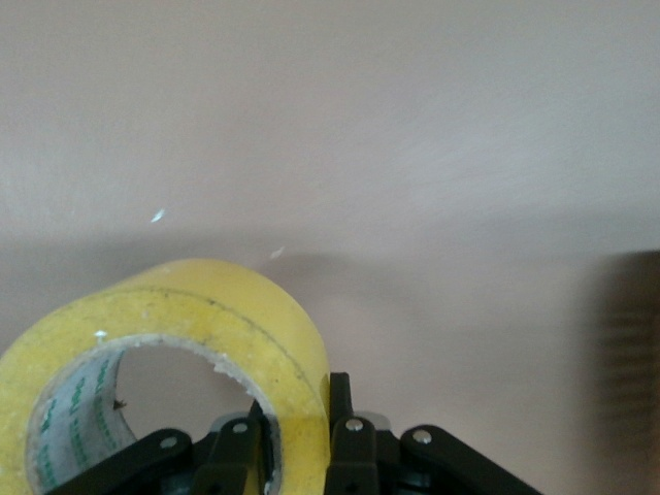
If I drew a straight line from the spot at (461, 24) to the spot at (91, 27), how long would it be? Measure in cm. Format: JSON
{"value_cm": 20.7}
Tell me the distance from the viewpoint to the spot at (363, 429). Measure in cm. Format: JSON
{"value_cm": 11.5}
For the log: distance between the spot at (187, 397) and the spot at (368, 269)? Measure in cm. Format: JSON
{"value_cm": 13.3}
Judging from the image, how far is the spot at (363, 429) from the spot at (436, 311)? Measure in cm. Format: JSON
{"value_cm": 13.9}
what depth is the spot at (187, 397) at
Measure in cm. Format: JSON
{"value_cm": 23.9}
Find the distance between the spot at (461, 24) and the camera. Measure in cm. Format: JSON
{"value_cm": 22.7}
